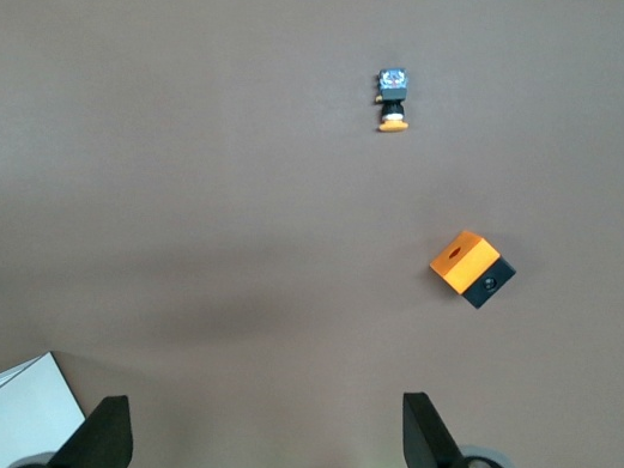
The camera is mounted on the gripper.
camera-to-pixel (482, 192) distance - 660 millimeters
pixel (317, 30) observed depth - 624 millimeters
depth at pixel (84, 409) - 709 millimeters
pixel (594, 121) camera range - 645 millimeters
